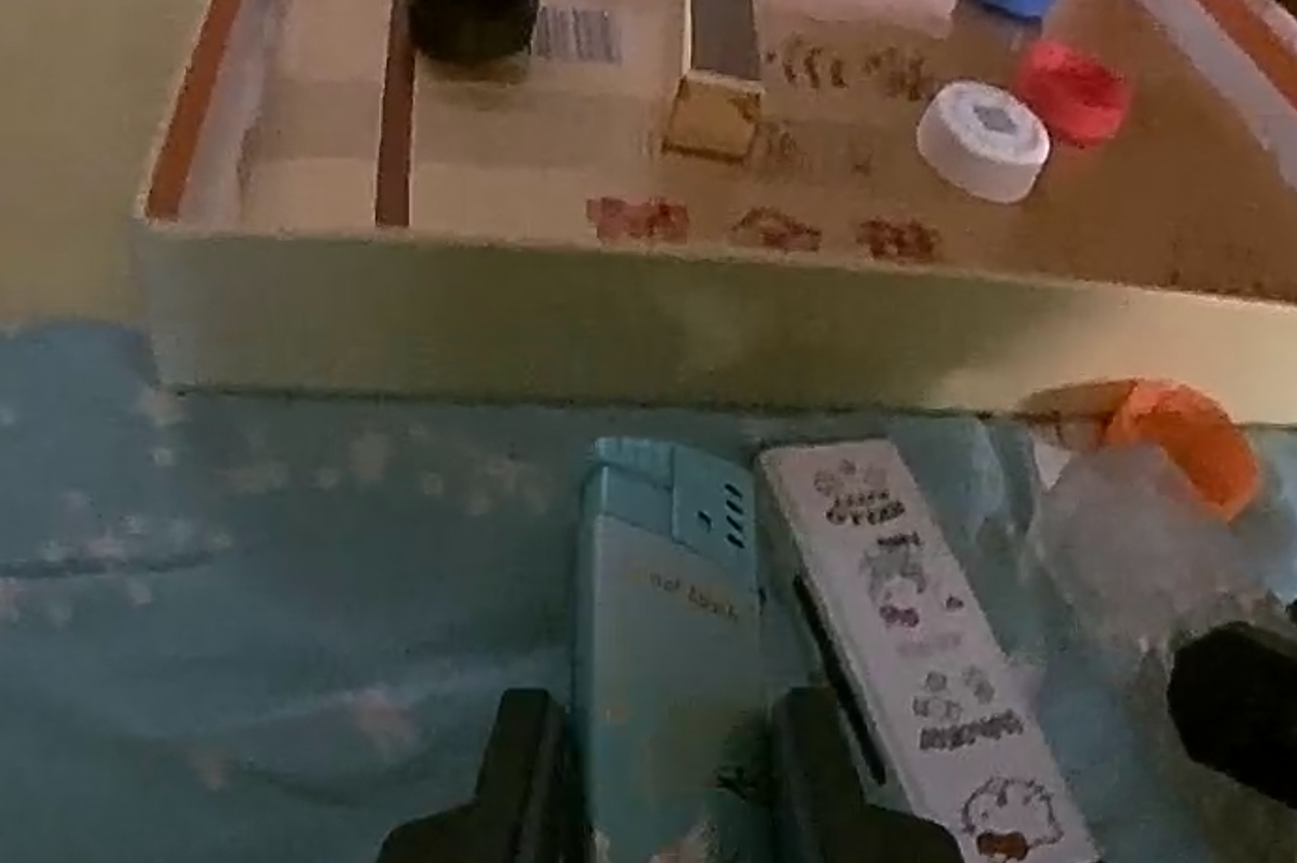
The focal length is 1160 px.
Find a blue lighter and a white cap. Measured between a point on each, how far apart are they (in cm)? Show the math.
Blue lighter: at (661, 711), depth ≈ 12.1 cm
White cap: at (984, 139), depth ≈ 24.9 cm
Gap across the image ≈ 11.9 cm
Depth gap = 24.9 - 12.1 = 12.8 cm
Total distance = sqrt(gap across the image^2 + depth gap^2) = sqrt(11.9^2 + 12.8^2) = 17.5 cm
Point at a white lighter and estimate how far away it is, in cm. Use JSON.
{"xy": [933, 674], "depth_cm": 15.4}
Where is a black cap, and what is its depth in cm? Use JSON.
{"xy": [473, 12], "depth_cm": 23.9}
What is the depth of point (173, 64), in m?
0.23
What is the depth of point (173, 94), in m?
0.17
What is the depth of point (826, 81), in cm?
27.0
